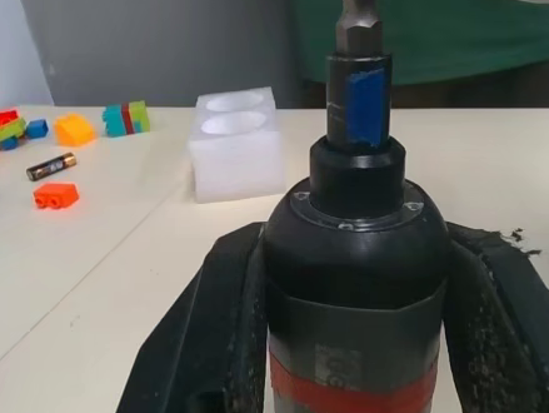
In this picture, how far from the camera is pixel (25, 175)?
It's 55.9 centimeters away.
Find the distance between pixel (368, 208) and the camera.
Roughly 7.8 centimeters.
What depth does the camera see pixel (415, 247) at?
7.6 centimeters from the camera.
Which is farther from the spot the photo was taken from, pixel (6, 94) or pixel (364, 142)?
My answer is pixel (6, 94).
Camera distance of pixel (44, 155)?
Roughly 60.9 centimeters from the viewpoint.
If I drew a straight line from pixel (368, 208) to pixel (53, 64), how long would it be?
Estimated: 95.8 centimeters.
